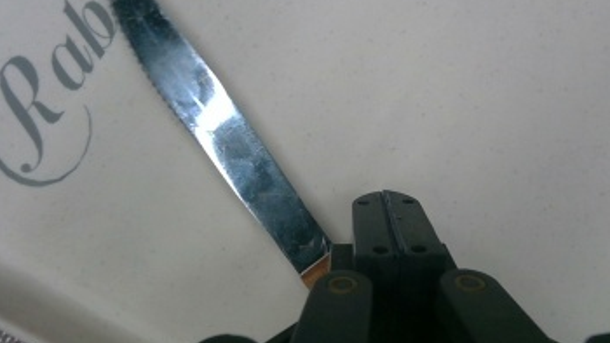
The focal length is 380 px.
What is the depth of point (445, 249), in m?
0.083
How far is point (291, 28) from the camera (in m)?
0.114
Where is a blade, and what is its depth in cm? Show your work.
Location: (187, 82)
Opposite edges: (195, 137), (235, 106)
Size in pixels = √((235 − 195)² + (137 − 106)²) = 51 px
Physical size ≈ 1.5 cm
Distance from the camera = focal length × physical size / size in pixels = 380 × 1.5 / 51 = 11.2 cm
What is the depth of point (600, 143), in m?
0.125
